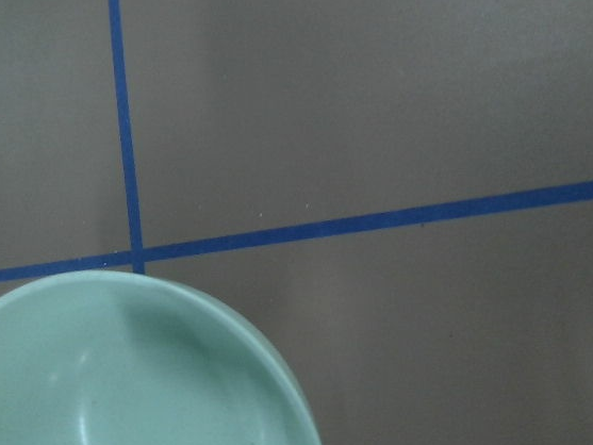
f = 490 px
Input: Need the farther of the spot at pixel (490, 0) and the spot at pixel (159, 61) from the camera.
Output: the spot at pixel (159, 61)
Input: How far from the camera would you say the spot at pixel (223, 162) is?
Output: roughly 13.4 inches
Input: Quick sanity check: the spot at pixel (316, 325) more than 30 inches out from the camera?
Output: no
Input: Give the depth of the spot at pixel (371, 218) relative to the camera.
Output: roughly 12.1 inches
